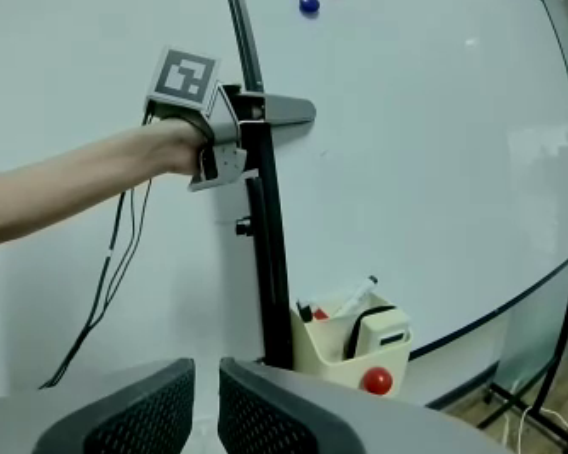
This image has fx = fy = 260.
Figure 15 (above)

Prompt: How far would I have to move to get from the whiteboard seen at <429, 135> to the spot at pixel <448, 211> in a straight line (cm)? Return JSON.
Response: {"result_cm": 12.7}

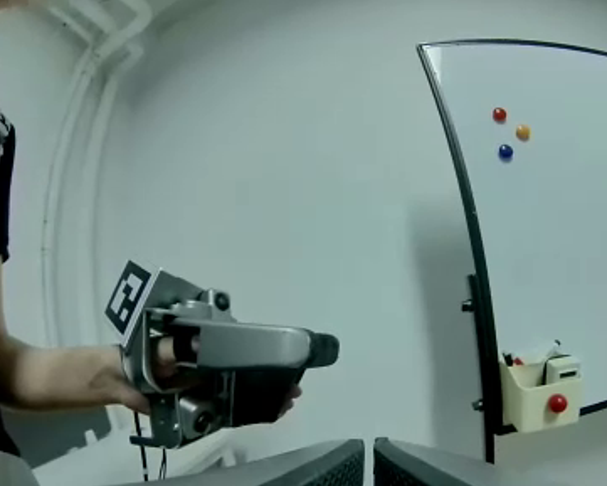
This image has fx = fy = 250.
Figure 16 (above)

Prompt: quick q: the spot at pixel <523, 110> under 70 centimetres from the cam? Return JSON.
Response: {"result": true}

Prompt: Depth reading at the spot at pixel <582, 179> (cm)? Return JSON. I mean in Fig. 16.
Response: {"result_cm": 32.7}

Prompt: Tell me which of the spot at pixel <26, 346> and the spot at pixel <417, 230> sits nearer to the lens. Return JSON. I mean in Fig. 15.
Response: {"result": "spot at pixel <417, 230>"}

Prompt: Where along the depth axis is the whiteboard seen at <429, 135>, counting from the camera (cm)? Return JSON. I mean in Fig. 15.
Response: {"result_cm": 39.2}

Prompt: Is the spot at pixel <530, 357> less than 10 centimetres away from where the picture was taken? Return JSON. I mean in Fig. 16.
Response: {"result": false}

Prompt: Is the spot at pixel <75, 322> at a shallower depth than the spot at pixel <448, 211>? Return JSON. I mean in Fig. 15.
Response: {"result": false}

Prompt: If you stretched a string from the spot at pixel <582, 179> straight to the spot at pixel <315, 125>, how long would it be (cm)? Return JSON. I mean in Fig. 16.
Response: {"result_cm": 88.7}

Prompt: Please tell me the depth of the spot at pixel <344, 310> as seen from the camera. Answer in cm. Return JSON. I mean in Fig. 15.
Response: {"result_cm": 37.4}

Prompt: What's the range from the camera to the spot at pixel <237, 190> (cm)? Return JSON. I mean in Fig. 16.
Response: {"result_cm": 104.6}

